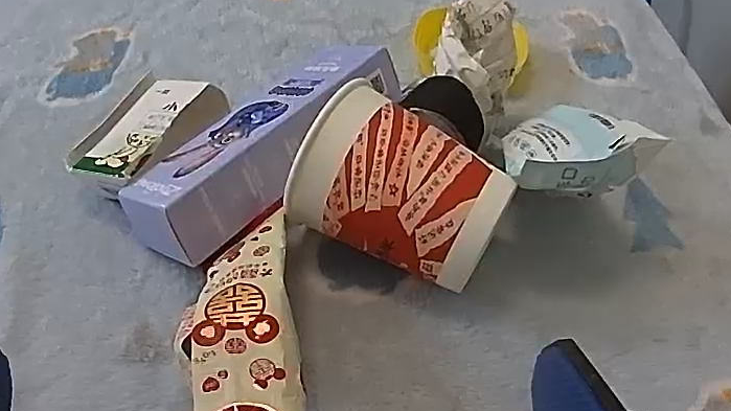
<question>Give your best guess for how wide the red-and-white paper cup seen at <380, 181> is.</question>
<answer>The red-and-white paper cup seen at <380, 181>: about 8.0 centimetres.</answer>
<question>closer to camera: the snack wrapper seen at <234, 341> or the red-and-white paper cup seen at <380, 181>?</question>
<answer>The snack wrapper is nearer.</answer>
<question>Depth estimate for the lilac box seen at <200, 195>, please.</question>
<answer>26.4 centimetres from the camera.</answer>
